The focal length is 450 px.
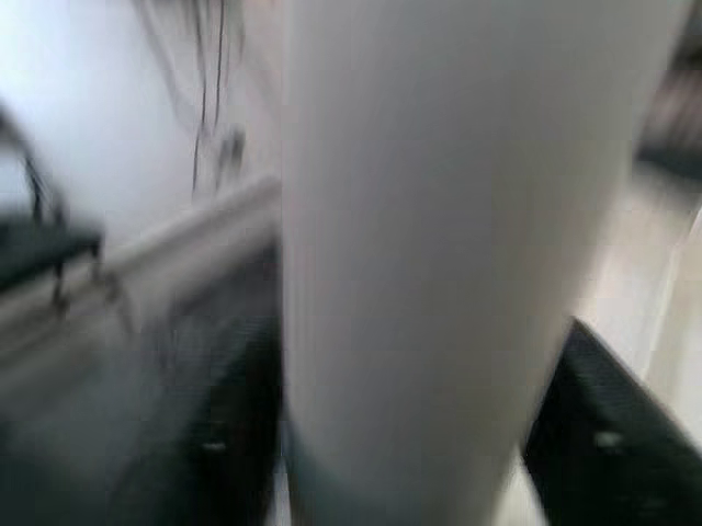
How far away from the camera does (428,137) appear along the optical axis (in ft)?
0.15

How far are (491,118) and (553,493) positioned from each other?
0.185 feet

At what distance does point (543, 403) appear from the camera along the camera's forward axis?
0.07m

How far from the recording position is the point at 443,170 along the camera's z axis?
0.156 feet

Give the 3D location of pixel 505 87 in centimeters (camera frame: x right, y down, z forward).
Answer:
(1.5, -1.7, 4.4)

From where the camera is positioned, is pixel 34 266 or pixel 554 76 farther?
pixel 34 266

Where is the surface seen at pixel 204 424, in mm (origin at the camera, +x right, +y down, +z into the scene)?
(-19, 22, 58)

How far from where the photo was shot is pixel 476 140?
0.151 ft

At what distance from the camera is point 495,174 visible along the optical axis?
0.05 meters

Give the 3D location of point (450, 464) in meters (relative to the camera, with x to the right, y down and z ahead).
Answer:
(0.013, 0.028, 0.060)

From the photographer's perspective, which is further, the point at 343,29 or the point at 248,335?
the point at 248,335

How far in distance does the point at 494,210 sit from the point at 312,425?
0.124ft

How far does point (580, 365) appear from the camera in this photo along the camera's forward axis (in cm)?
6.4

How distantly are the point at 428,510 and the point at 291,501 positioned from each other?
2.2cm

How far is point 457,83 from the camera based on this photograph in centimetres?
4.4

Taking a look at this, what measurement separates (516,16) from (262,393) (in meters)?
0.06

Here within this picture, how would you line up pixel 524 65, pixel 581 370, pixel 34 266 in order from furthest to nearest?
pixel 34 266
pixel 581 370
pixel 524 65

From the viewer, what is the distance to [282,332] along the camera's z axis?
6.9 cm

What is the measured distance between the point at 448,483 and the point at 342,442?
16 mm

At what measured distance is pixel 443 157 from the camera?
0.154 feet

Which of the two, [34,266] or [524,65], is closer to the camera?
[524,65]

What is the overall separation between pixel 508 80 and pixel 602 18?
1.0 centimetres

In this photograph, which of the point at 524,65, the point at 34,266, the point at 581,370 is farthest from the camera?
the point at 34,266
